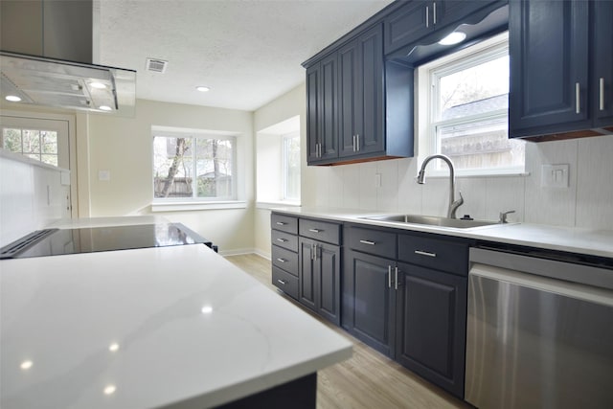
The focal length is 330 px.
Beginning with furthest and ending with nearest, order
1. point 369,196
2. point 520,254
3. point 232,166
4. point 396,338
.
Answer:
1. point 232,166
2. point 369,196
3. point 396,338
4. point 520,254

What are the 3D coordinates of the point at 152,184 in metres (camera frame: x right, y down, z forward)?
(-2.15, -0.28, 4.67)

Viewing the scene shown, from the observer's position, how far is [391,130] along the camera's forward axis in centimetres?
242

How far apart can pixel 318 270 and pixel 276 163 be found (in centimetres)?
303

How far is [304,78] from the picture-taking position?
3764 millimetres

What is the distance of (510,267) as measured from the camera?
1.37 metres

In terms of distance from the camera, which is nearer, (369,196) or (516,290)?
(516,290)

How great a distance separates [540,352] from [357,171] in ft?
6.69

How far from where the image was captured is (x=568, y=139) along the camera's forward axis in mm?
1652

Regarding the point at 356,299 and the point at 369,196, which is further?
the point at 369,196

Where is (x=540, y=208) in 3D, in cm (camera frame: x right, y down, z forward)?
(125, 2, 179)

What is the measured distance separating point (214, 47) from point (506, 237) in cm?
269

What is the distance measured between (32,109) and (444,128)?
4.41 metres

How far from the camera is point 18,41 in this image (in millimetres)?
1401

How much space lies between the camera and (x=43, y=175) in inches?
76.9

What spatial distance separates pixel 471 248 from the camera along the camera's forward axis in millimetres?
1511

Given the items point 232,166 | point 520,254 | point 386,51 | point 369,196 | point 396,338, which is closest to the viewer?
point 520,254

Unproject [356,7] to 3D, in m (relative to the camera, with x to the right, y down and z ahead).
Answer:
(0.35, -1.36, 2.31)

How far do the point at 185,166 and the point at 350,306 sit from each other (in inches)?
149

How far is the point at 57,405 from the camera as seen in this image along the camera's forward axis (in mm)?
335

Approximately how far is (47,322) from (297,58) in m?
3.11

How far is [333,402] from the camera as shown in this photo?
5.51 ft

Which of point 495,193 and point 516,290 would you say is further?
point 495,193
